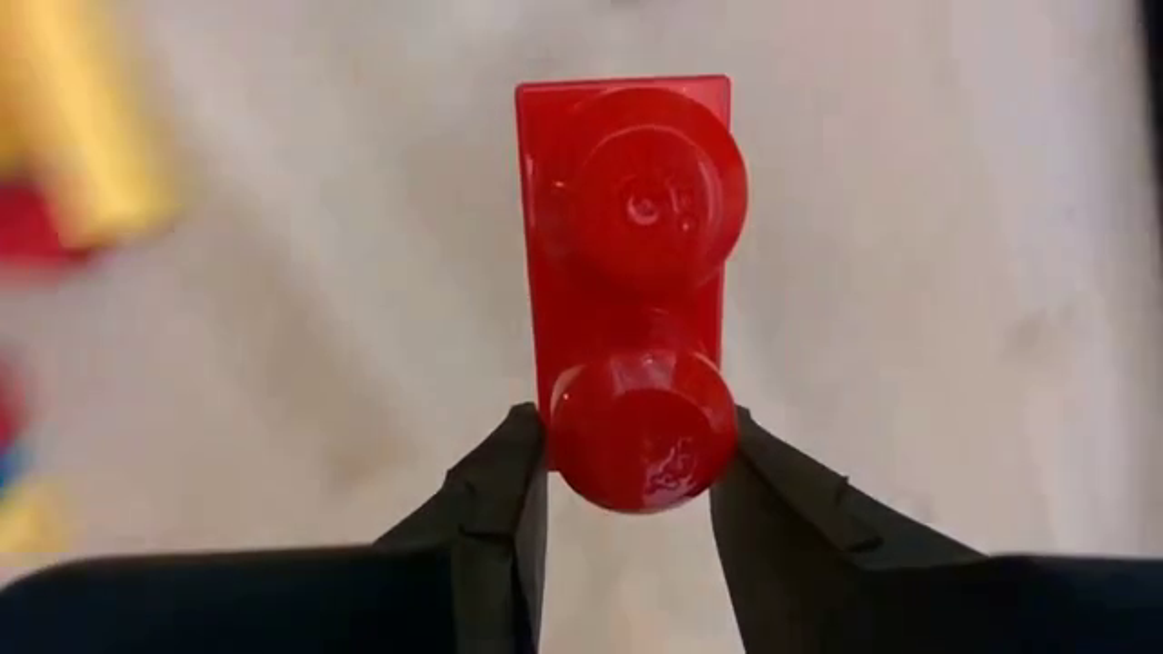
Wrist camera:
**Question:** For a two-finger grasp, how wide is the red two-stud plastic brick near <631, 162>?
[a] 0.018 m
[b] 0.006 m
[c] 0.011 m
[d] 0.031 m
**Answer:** d

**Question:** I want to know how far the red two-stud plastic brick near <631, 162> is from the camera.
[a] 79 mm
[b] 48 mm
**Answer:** a

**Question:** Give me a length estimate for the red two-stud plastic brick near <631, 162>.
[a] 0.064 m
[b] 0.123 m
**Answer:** a

